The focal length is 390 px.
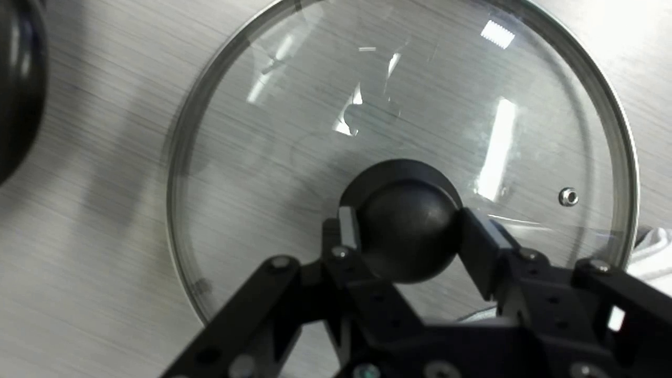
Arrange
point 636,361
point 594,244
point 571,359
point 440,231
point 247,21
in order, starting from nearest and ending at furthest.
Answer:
point 571,359 < point 636,361 < point 440,231 < point 247,21 < point 594,244

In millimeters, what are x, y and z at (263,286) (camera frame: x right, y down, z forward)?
(-20, 27, 107)

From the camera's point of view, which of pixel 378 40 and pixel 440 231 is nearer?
pixel 440 231

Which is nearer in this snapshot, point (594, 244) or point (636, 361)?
point (636, 361)

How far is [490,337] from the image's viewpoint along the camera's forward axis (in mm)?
93

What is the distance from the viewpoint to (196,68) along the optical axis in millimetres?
207

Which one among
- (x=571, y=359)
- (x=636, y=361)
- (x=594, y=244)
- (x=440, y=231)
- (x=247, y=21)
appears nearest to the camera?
(x=571, y=359)

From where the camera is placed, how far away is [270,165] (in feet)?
0.708

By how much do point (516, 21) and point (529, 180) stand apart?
0.085 meters

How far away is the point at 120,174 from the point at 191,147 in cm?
4.4

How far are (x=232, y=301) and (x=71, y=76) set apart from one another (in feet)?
0.600

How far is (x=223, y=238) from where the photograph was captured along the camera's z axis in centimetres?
22.3

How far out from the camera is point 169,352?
0.237 meters

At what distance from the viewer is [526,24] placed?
202 millimetres

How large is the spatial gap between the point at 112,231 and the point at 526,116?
0.243 metres

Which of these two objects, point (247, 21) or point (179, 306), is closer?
point (247, 21)

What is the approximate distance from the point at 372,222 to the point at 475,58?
0.113 metres

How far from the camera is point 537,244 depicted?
22.1cm

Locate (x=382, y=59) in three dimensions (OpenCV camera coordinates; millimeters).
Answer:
(24, -70, 205)

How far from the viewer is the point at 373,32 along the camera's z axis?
0.202 metres

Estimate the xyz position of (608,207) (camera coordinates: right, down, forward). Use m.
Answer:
(0.153, 0.009, 0.217)

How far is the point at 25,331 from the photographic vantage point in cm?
23.7

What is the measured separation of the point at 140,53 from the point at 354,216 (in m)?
0.148
